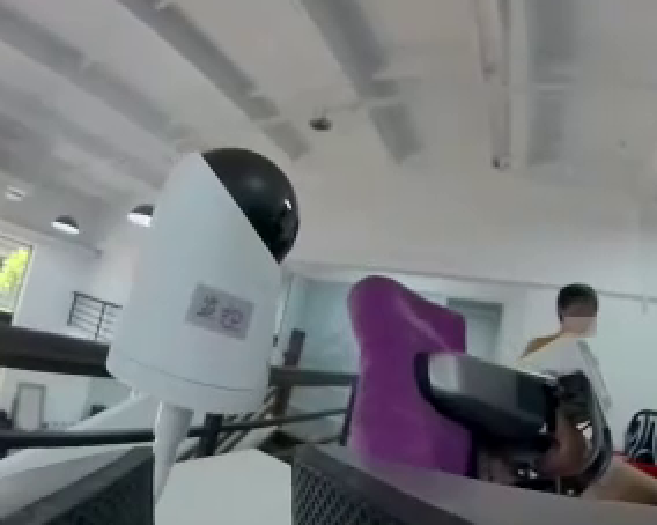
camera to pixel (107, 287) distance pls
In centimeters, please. Relative to the camera, pixel (107, 287) sits at a depth of 675.7 centimeters.
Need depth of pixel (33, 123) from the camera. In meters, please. The range from the camera to pixel (33, 123) is 3.886 meters.
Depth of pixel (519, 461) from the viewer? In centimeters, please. The depth of pixel (519, 461) is 18.4 centimeters.
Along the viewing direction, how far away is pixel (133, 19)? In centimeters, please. The distance between the lens and pixel (133, 19) is 279.8 centimeters.
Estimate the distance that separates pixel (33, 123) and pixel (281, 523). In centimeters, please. Between pixel (33, 123) and pixel (281, 523), the distance is 601.6 centimeters.
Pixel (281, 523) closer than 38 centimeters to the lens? No
